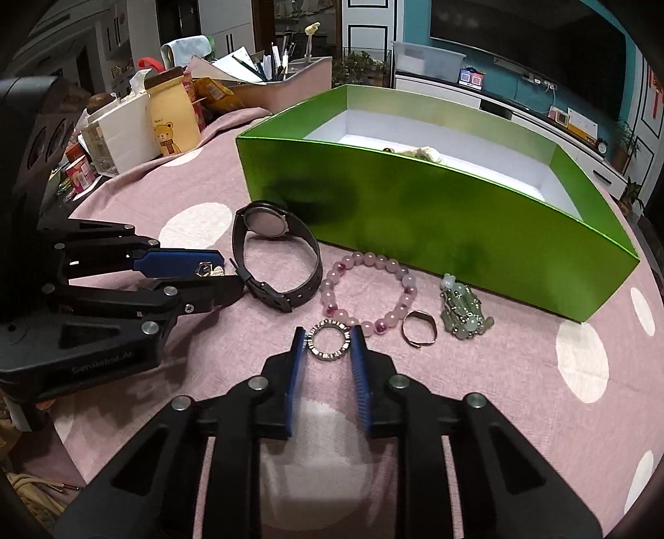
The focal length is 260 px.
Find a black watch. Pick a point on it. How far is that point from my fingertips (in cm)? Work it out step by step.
Where the fingertips would meet: pixel (330, 339), depth: about 12.9 cm
Black watch: pixel (264, 217), depth: about 16.2 cm
Forward = object depth - fingertip depth = 16.2 - 12.9 = 3.3 cm
Right of the fingertips: about -4.3 cm
Down from the fingertips: about -7.0 cm
Total distance = sqrt(forward^2 + right^2 + down^2) = sqrt(3.3^2 + (-4.3)^2 + (-7.0)^2) = 8.9 cm
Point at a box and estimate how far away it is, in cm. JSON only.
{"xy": [510, 216], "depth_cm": 10.2}
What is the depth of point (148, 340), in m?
0.073
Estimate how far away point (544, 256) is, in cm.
10.6
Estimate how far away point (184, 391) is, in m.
0.109
